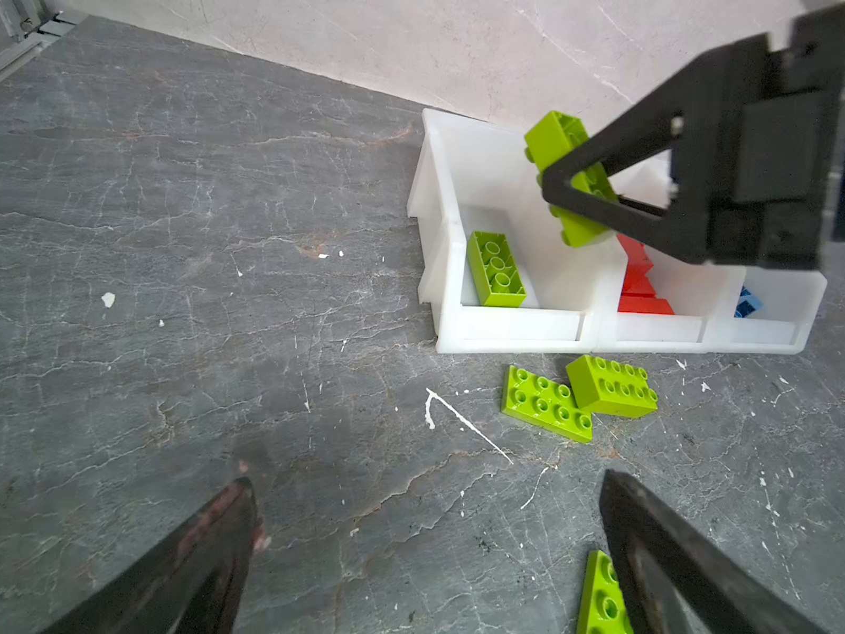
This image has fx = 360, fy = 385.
Input: Compared with the jaws, is the red bricks seen at (640, 286) on the left or the right?
[a] right
[b] left
Output: a
Input: how far do the fingers have to go forward to get to the red bricks seen at (640, 286)
[a] 39.3 centimeters
[b] 22.1 centimeters
Output: b
